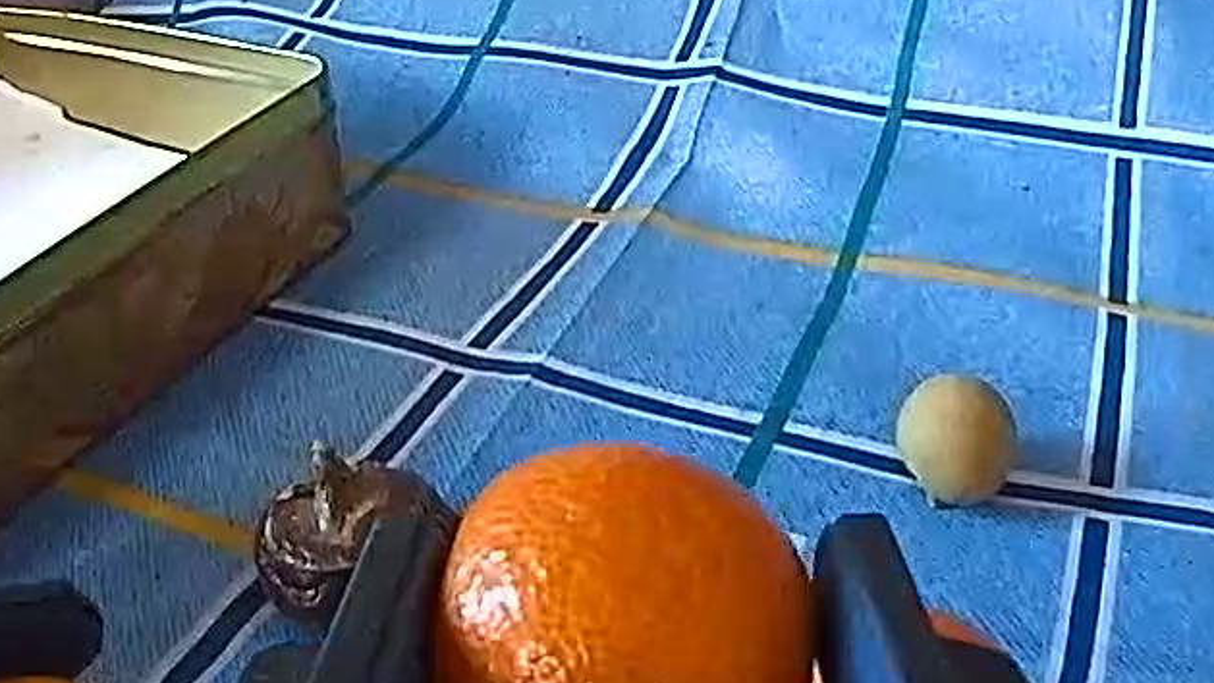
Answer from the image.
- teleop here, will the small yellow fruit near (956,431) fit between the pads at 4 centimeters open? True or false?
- true
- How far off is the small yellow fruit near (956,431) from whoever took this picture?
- 9.4 inches
